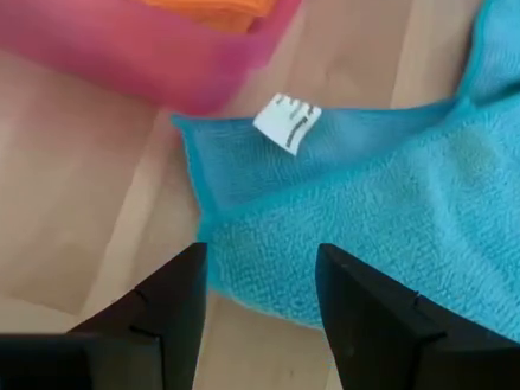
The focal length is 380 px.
<question>Before I do anything, I need to know how wide the white tag is.
[1] 2.1 cm
[2] 4.0 cm
[3] 7.6 cm
[4] 14.6 cm</question>
<answer>1</answer>
